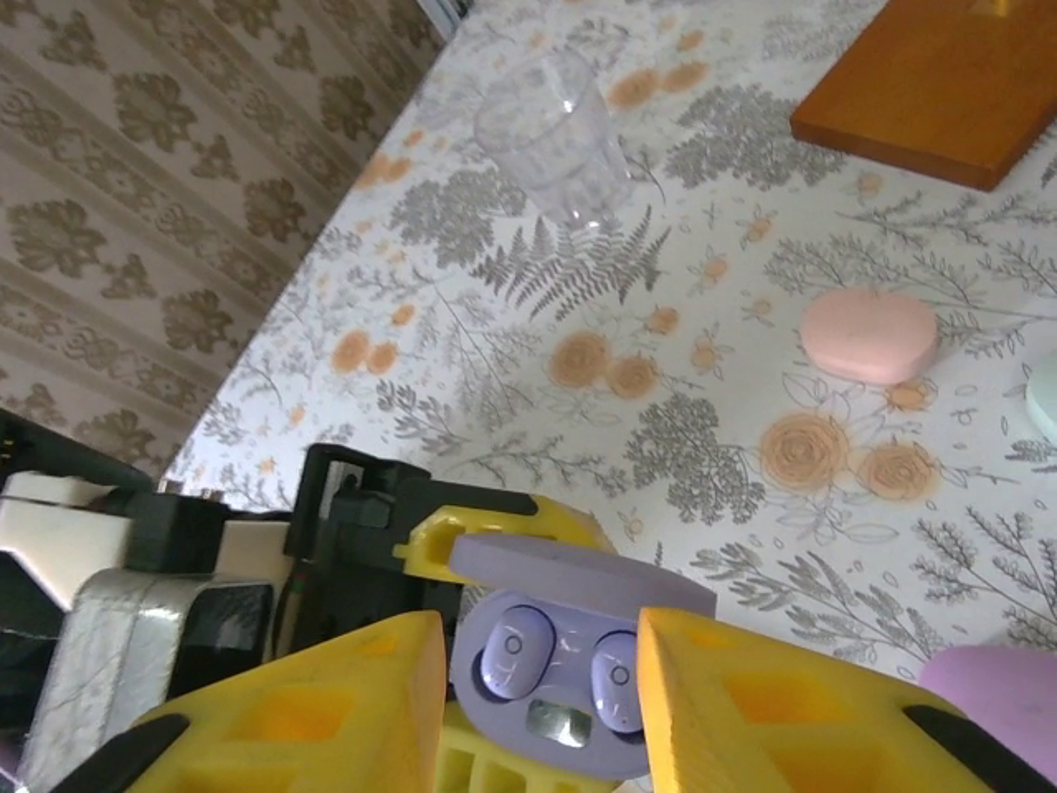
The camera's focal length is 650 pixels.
Which item is narrower across in real life, the pink case at (861, 334) or the glossy lilac earbud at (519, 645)?
The glossy lilac earbud
So in this shot, is the glossy lilac earbud right or left of the pink case at (861, 334)?
Left
The glossy lilac earbud is fixed in place. Closer to the camera or farther from it: which way does the pink case at (861, 334) have to go to reach it?
Closer
Down or up in the picture: which way must the glossy lilac earbud go to end up at the pink case at (861, 334)?
Up
